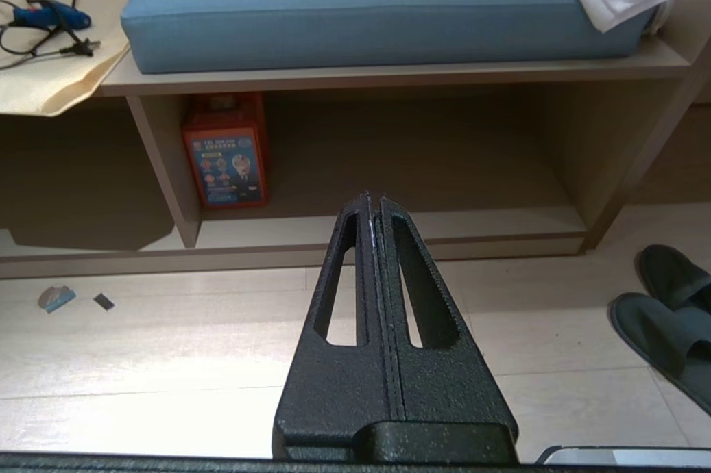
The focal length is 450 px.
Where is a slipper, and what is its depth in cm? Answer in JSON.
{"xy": [678, 352], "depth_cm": 73.9}
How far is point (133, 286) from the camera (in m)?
0.91
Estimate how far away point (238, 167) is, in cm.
87.6
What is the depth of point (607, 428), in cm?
71.5
